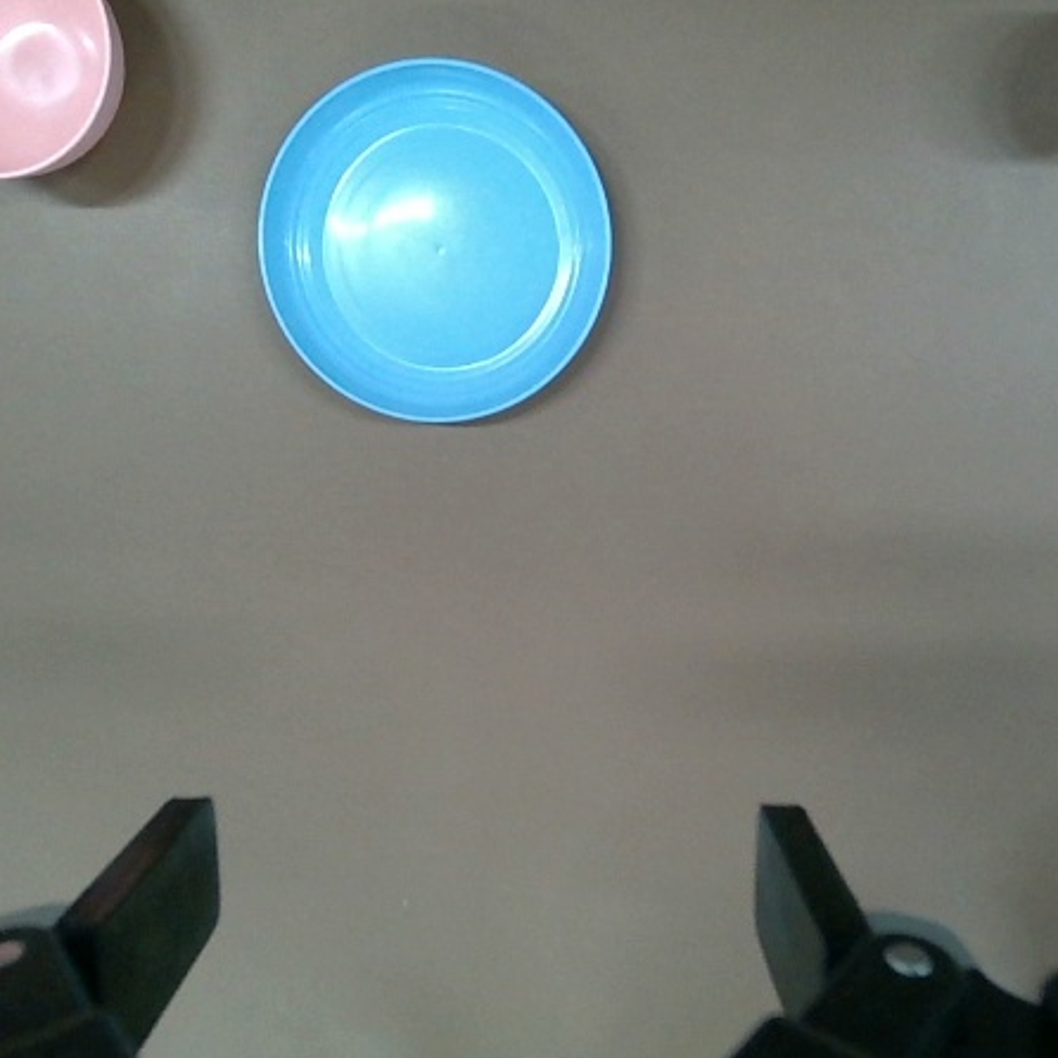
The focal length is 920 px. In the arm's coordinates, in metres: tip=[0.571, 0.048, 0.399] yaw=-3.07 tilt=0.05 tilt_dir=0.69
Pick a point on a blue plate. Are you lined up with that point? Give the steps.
Blue plate: at (437, 233)
Where the gripper would land: (557, 497)
Gap right in the image ≈ -0.066 m
Gap up in the image ≈ 0.156 m
Image right, in the arm's axes = (cos(yaw), sin(yaw)) = (cos(-3.07), sin(-3.07)) = (-0.997, -0.072)
Image up, in the arm's axes = (-sin(yaw), cos(yaw)) = (0.072, -0.997)
Move = gap right · image right + gap up · image up = -0.066 · (-0.997, -0.072) + 0.156 · (0.072, -0.997) = (0.077, -0.151) m
Goal = tip + move = (0.571, 0.048) + (0.077, -0.151) = (0.648, -0.103) m
Distance to move = √(0.077² + (-0.151)²) = 0.169 m
Lined up (within 0.02 m)? 0.169 ≥ 0.02, so no
